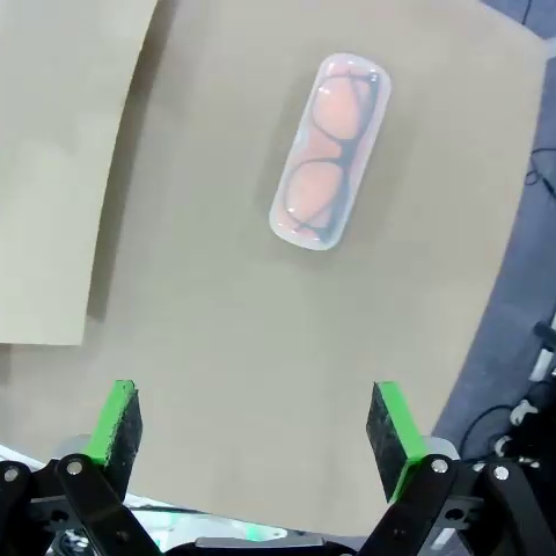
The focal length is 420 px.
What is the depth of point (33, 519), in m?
0.080
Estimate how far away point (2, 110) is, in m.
0.246
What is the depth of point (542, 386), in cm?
119.9
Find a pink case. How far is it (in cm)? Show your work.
Location: (331, 151)
Edge pixels: (294, 139), (367, 164)
Apparent size = √((367 − 294)² + (164 − 139)²) = 77 px
Real size ≈ 6.5 cm
Depth = focal length × real size / apparent size = 420 × 6.5 / 77 = 35.5 cm
